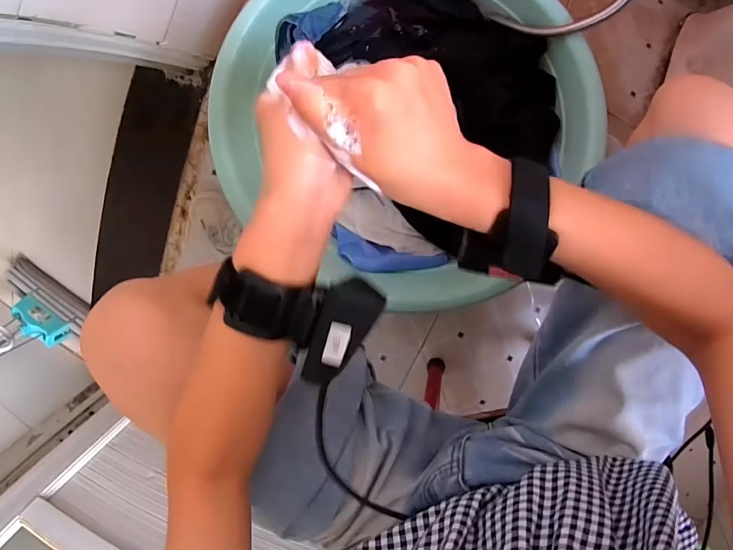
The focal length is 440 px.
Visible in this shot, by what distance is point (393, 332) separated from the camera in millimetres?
740

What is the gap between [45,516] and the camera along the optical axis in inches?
17.16

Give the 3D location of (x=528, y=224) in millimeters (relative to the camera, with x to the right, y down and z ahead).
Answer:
(84, -27, 214)

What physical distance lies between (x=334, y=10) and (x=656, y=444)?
614 millimetres

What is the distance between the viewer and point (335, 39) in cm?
53.0

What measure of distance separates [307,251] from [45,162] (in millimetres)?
865

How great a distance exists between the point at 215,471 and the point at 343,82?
23.5 cm

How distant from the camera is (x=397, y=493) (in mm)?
361

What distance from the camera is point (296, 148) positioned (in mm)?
226

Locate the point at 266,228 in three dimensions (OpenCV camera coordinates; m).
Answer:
(-0.054, -0.026, 0.232)

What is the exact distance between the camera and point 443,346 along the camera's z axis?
28.64 inches

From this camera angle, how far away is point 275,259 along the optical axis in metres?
0.238

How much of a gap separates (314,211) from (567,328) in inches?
10.00

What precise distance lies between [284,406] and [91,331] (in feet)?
0.547

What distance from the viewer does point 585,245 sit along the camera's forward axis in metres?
0.211

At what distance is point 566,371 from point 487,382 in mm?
400

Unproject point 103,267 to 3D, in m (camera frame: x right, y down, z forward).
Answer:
(-0.536, -0.026, 0.775)

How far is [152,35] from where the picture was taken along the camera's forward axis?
0.458 meters
